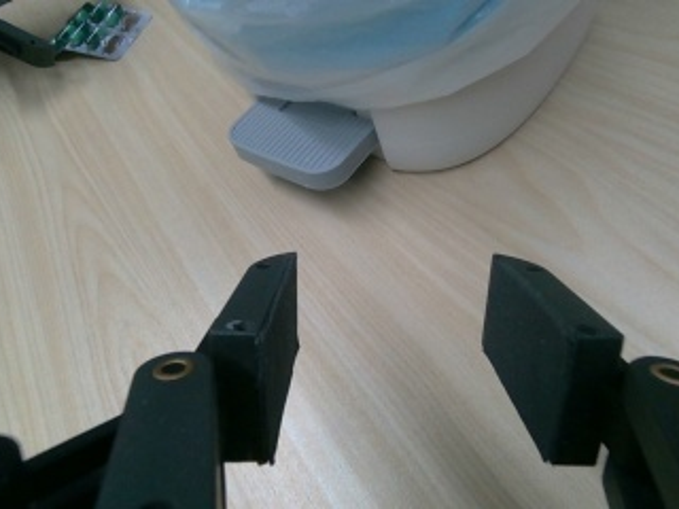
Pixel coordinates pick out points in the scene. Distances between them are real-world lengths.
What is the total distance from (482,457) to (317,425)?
5.6 cm

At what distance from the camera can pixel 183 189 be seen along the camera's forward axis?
0.804ft

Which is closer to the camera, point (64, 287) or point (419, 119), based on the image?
point (419, 119)

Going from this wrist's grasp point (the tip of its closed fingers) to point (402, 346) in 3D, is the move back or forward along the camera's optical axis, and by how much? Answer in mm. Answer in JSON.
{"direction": "forward", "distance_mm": 57}

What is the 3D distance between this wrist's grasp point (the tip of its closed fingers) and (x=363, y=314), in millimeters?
70

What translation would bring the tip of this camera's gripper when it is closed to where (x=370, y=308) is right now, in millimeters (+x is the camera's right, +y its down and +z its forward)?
(1, 13, 69)

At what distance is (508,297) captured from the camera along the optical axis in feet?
0.304

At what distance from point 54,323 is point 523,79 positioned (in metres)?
0.235

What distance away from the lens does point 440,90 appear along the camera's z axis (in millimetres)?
159

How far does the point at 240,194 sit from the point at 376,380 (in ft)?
0.392

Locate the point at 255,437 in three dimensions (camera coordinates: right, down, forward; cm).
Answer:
(-1.4, 3.0, 7.6)

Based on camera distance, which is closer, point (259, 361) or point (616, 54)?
point (259, 361)

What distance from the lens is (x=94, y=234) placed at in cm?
24.5

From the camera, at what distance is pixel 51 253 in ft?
0.806

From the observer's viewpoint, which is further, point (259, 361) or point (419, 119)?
point (419, 119)

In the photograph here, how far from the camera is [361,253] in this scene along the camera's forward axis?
0.641ft

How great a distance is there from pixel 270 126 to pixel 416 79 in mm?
80

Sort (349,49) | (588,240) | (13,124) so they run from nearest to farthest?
(349,49) → (588,240) → (13,124)

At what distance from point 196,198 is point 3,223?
0.127 meters

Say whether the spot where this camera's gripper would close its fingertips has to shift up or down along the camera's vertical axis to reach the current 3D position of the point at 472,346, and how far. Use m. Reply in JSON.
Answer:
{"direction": "down", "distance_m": 0.024}

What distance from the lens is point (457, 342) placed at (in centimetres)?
16.5

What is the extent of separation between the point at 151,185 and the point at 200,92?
0.075 m

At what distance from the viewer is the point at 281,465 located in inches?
6.22

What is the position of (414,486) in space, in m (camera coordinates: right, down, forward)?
(0.024, 0.073, 0.144)

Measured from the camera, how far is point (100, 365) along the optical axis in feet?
0.654

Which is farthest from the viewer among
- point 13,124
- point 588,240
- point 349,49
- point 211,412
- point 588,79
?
point 13,124

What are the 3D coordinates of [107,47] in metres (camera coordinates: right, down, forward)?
(-0.172, -0.154, 0.342)
